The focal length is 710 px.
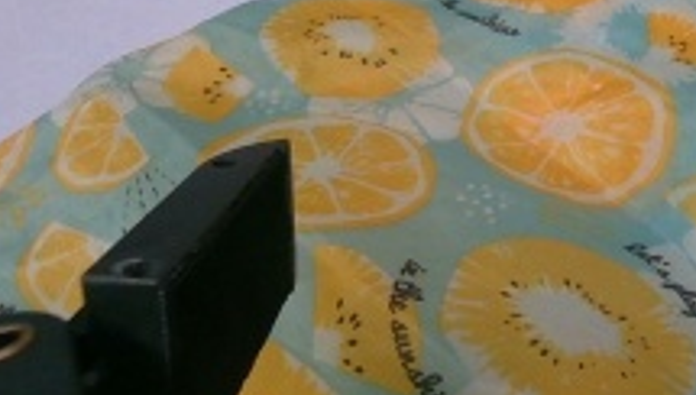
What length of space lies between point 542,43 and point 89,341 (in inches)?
5.90

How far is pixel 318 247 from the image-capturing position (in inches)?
5.95

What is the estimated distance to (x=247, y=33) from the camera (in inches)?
8.09

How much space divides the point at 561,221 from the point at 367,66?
7.2 centimetres

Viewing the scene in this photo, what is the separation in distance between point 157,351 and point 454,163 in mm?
110

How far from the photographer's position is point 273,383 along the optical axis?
14.2cm

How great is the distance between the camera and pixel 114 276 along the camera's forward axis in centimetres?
7.1

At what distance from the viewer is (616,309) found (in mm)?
141

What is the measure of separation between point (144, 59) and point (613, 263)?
131 millimetres

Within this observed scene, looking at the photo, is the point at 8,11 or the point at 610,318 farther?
the point at 8,11

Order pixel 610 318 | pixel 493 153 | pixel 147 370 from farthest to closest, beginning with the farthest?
pixel 493 153 > pixel 610 318 > pixel 147 370

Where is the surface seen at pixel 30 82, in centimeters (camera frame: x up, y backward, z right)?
(3.7, -23.7, -9.8)

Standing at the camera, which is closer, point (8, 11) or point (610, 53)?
point (610, 53)

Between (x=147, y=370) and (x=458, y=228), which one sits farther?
(x=458, y=228)

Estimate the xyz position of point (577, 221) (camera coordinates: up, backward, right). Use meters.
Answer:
(-0.006, -0.155, 0.052)

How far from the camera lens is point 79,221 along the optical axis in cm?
16.5

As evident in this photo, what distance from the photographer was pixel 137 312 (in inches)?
2.79

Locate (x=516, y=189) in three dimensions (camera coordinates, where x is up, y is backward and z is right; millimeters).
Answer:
(2, -163, 40)

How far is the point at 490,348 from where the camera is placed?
14.1 centimetres

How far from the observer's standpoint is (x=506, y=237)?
0.508 ft

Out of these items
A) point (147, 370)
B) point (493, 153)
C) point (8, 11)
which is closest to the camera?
point (147, 370)

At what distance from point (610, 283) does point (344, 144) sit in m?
0.07
